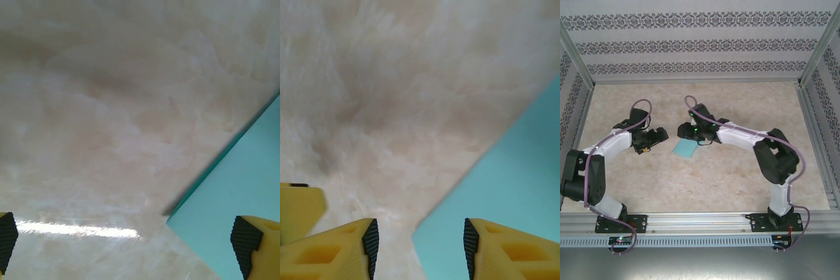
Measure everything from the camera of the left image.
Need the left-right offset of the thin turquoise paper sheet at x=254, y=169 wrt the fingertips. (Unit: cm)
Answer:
11.4 cm right
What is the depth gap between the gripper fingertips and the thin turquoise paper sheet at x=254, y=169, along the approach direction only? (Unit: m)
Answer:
0.100 m
